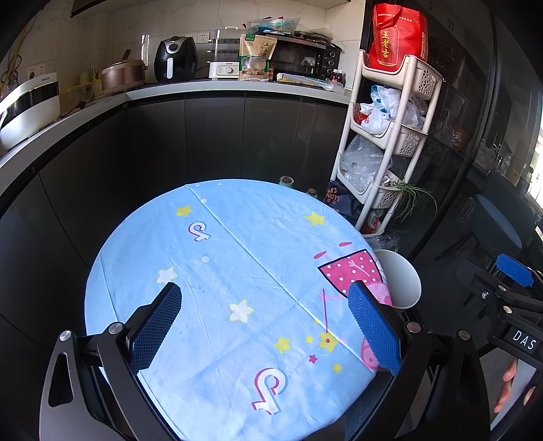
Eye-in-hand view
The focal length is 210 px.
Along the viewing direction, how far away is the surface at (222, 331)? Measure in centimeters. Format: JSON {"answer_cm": 26.0}
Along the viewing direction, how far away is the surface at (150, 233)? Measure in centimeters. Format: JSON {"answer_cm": 37.9}
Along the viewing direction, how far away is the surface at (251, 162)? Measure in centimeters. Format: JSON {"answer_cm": 116.4}
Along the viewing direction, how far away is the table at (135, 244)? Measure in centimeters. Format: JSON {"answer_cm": 35.1}
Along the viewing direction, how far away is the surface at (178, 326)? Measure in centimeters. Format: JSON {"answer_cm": 25.4}
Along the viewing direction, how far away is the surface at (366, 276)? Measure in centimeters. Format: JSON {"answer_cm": 34.8}
